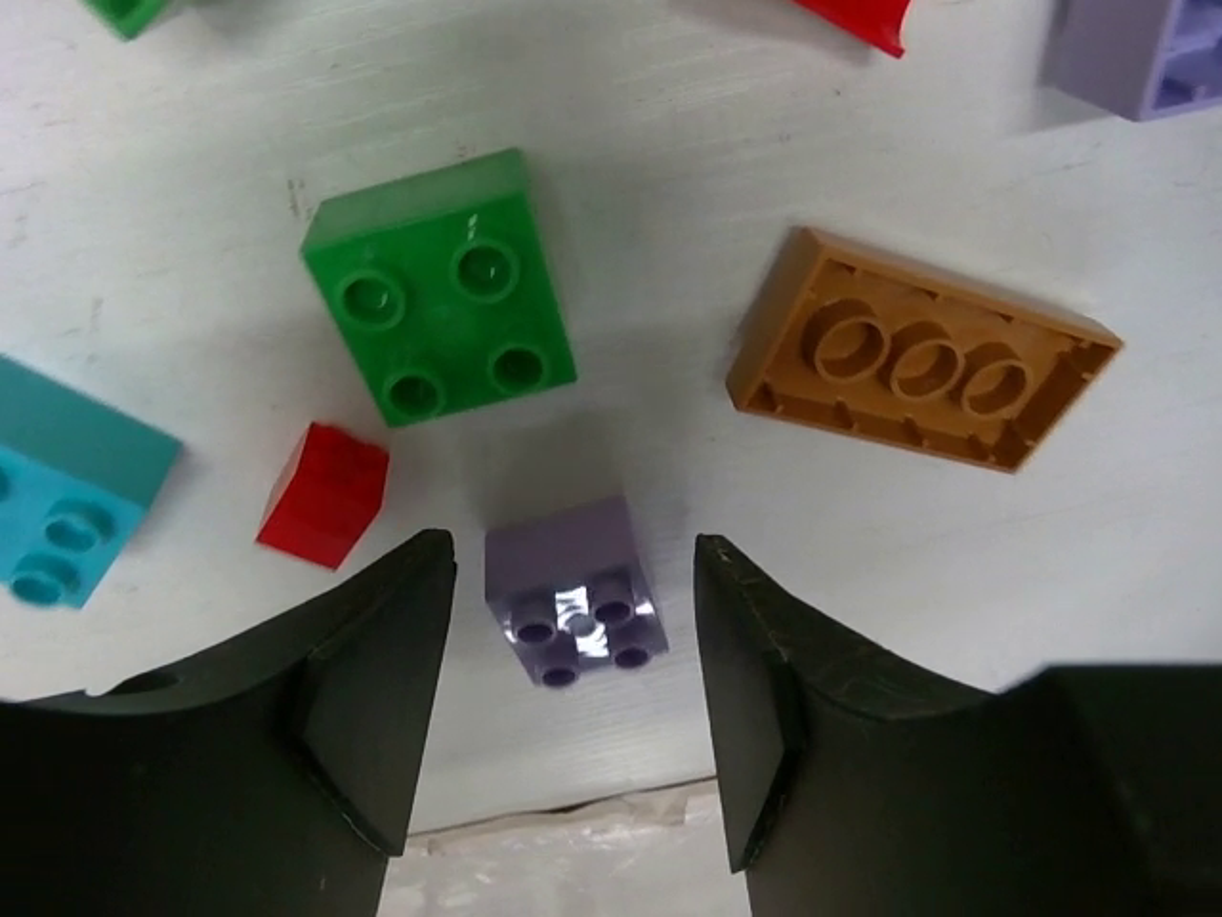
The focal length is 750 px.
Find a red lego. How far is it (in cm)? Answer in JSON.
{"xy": [325, 505], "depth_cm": 13.3}
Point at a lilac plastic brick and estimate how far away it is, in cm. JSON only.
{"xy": [566, 591], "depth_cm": 14.4}
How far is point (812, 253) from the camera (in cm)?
11.9
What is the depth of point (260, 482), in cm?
14.6
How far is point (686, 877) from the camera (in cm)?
27.8
